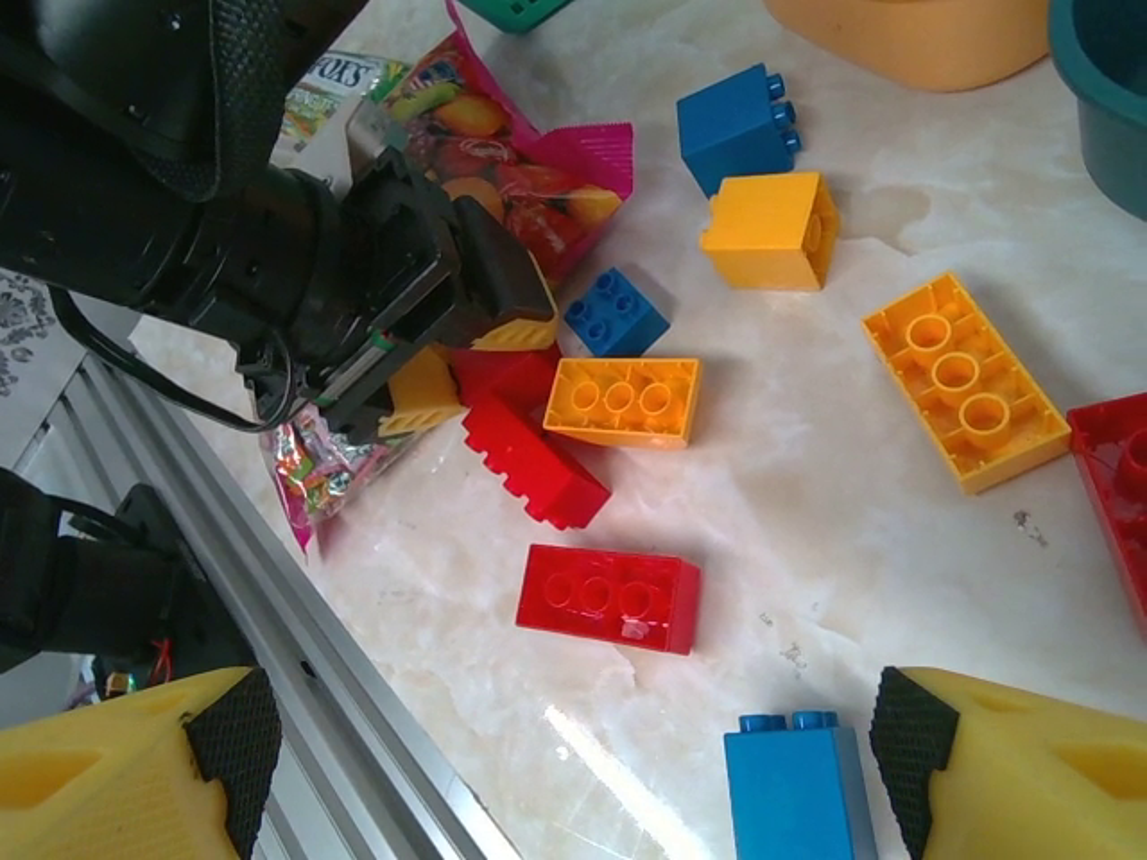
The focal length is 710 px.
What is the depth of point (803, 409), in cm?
25.9
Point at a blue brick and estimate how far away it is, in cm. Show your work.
Location: (615, 321)
Edge pixels: (588, 347), (640, 295)
Span in pixels = √((640 − 588)² + (347 − 295)²) = 74 px
Actual span ≈ 3.0 cm
Depth = focal length × actual span / span in pixels = 710 × 3.0 / 74 = 28.8 cm
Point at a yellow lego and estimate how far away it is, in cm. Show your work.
Location: (990, 420)
Edge pixels: (913, 293), (1024, 471)
Span in pixels = √((1024 − 913)² + (471 − 293)²) = 210 px
Actual span ≈ 6.5 cm
Depth = focal length × actual span / span in pixels = 710 × 6.5 / 210 = 22.0 cm
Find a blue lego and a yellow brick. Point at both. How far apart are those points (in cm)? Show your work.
Blue lego: pixel (735, 124), depth ≈ 27.9 cm
Yellow brick: pixel (606, 402), depth ≈ 28.0 cm
Difference in the image plane ≈ 12.2 cm
Depth difference = 28.0 − 27.9 = 0.1 cm
Straight-line distance = √(difference in the image plane² + depth difference²) = √(12.2² + 0.1²) = 12.2 cm
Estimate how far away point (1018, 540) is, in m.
0.210
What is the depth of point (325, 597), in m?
0.360
